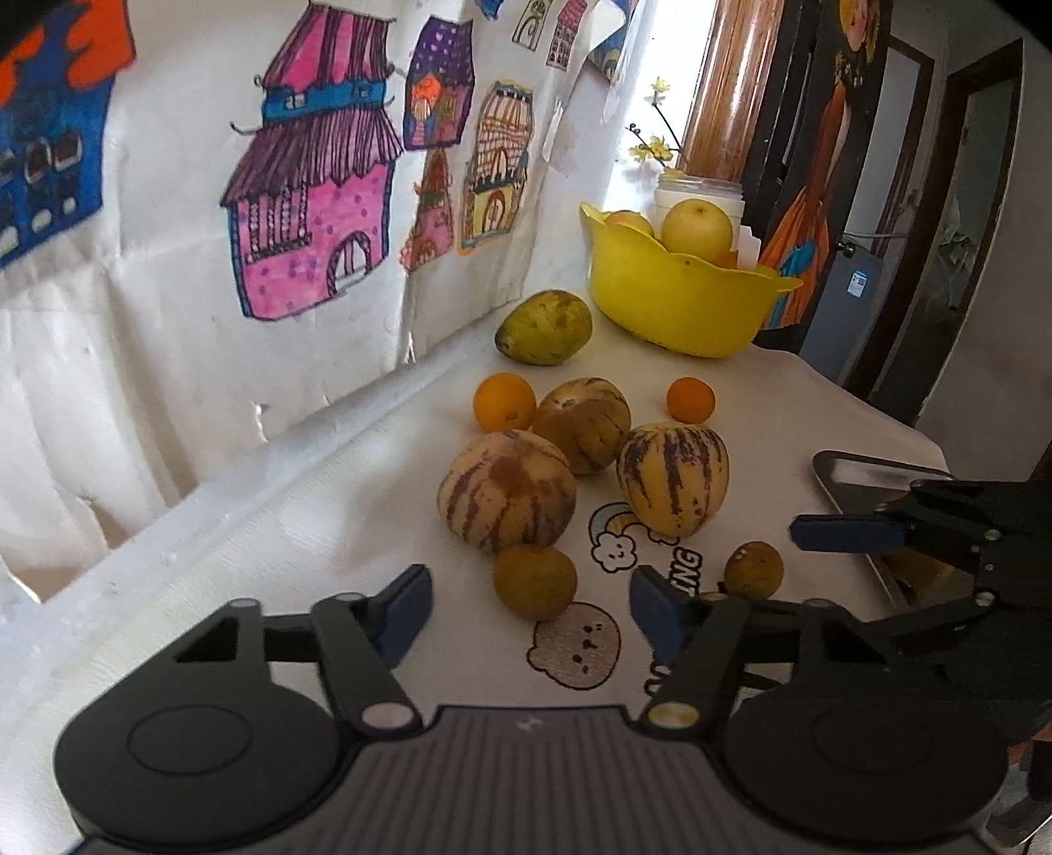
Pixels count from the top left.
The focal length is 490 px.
Would the small brownish-yellow round fruit at pixel (534, 580) go between two walls 0.039 m apart?
(a) No (b) Yes
Answer: b
what is distance between the small brownish-yellow round fruit at pixel (534, 580) and the yellow bowl at pixel (677, 301)
(a) 0.29 m (b) 0.16 m (c) 0.09 m
Answer: a
Which one's further back, the small brownish-yellow round fruit at pixel (534, 580) or the yellow bowl?
(a) the yellow bowl (b) the small brownish-yellow round fruit
Answer: a
